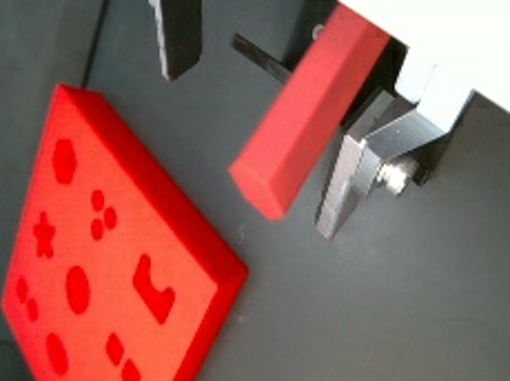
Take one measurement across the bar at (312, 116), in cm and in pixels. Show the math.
Real span ≈ 3.0 cm
Opposite edges: (280, 94), (333, 130)
Span in pixels = √((333 - 280)² + (130 - 94)²) = 64 px
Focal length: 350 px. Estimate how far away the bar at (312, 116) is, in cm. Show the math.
Depth = focal length × real span / span in pixels = 350 × 3.0 / 64 = 16.4 cm
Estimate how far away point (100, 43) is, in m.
0.378
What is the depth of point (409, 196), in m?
0.228
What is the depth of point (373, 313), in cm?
24.3
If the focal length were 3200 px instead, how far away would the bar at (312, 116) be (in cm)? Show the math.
Depth = focal length × real span / span in pixels = 3200 × 3.0 / 64 = 150.0 cm
